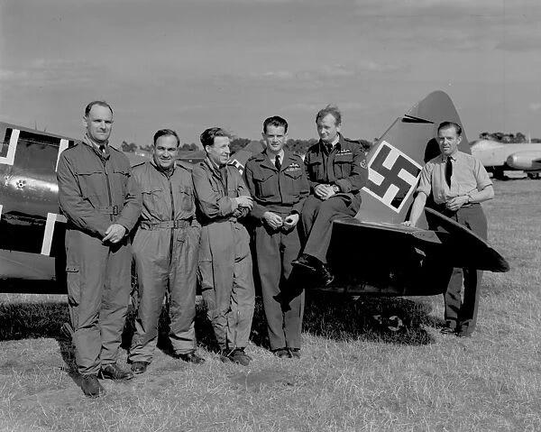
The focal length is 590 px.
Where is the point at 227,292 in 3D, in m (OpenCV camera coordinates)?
(-0.36, 0.65, 4.96)

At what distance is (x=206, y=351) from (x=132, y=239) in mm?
1356

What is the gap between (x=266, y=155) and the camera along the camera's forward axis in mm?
5137

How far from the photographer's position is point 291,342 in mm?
5266

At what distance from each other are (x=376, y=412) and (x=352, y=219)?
1.51m

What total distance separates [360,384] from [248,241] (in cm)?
150

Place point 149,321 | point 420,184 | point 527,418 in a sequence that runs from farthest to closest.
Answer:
point 420,184 → point 149,321 → point 527,418

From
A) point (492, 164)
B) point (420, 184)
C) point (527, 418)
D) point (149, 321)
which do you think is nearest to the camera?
point (527, 418)

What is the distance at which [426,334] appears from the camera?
605 cm

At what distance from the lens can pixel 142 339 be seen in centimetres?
480

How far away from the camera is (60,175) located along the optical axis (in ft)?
13.9

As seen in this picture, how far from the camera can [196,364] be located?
16.6 ft

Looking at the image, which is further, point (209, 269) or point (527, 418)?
point (209, 269)

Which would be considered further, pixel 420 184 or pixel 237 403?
pixel 420 184

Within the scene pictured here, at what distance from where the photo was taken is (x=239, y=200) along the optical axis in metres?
4.88

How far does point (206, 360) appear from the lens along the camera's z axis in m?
5.13

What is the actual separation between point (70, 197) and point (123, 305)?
917 mm

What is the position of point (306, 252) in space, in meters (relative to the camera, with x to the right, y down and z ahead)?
(0.28, 0.28, 4.64)

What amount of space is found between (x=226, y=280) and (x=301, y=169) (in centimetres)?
115

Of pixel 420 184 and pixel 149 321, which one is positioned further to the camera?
pixel 420 184

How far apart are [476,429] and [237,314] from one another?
6.97 ft

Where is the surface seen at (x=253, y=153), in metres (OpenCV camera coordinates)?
(-0.22, -0.83, 7.87)

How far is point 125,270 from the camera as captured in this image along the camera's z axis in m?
4.43
